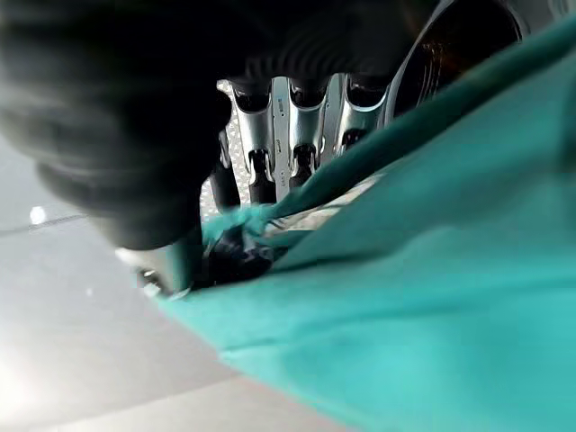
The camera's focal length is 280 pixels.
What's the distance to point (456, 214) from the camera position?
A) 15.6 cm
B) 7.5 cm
B)
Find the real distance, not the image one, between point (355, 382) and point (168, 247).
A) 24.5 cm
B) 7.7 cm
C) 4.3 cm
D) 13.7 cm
B)
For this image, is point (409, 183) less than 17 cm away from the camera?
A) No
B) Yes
B)
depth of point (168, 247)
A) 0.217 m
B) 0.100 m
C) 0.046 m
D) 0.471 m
B)
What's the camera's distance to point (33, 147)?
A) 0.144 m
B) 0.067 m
B)
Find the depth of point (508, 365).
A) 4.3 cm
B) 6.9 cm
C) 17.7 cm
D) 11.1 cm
B)
